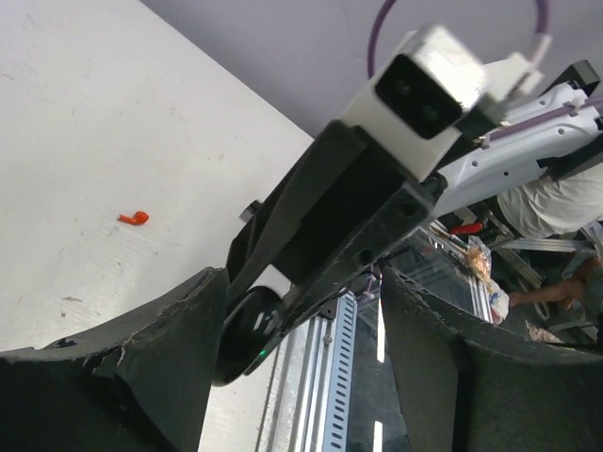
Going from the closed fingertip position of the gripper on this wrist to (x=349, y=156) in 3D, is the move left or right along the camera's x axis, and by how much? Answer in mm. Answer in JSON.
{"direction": "right", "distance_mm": 24}

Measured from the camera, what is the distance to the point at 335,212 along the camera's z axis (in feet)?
0.69

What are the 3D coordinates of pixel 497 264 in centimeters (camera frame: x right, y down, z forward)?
(143.9, 25.4, 270.6)

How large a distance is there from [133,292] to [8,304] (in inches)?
4.09

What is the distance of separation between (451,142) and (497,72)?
0.04 meters

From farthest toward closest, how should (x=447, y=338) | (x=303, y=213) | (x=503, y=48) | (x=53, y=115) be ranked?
1. (x=503, y=48)
2. (x=53, y=115)
3. (x=303, y=213)
4. (x=447, y=338)

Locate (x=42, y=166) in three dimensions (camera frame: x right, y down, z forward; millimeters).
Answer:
(-272, -67, 384)

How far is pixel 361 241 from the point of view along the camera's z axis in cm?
18.9

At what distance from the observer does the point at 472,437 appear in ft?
0.23

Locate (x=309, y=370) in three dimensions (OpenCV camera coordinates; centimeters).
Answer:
(1.0, 18.7, 48.9)

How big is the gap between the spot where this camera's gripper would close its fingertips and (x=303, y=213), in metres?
0.05

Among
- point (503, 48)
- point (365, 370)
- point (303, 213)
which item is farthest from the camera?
point (503, 48)

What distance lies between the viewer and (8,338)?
0.999 ft

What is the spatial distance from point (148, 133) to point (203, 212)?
0.426ft

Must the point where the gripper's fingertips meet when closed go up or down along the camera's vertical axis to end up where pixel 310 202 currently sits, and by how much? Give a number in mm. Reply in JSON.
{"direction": "up", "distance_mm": 32}

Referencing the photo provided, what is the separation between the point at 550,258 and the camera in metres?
2.70

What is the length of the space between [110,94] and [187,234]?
0.697ft

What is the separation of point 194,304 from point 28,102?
43.5 centimetres

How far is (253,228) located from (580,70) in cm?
37.9

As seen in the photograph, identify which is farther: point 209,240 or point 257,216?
point 209,240

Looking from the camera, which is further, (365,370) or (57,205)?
(365,370)

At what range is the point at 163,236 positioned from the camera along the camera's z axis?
43.7 centimetres

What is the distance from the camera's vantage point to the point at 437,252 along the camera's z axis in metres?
0.89

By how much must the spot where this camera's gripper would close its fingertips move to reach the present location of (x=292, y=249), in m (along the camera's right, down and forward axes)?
(-0.006, -0.006, 0.076)

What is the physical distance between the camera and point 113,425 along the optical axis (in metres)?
0.07

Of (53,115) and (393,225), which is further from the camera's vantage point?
(53,115)

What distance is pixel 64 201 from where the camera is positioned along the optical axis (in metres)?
0.38
